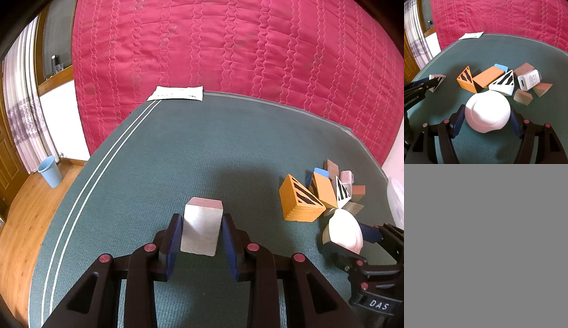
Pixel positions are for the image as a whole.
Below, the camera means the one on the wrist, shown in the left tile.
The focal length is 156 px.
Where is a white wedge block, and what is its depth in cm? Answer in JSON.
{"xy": [200, 227], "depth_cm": 10.7}
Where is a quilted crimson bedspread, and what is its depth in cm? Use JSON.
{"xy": [227, 45], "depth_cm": 33.6}
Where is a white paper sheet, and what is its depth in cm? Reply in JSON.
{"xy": [178, 93], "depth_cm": 38.7}
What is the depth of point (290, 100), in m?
0.421
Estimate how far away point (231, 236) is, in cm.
8.9
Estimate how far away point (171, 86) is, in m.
0.441
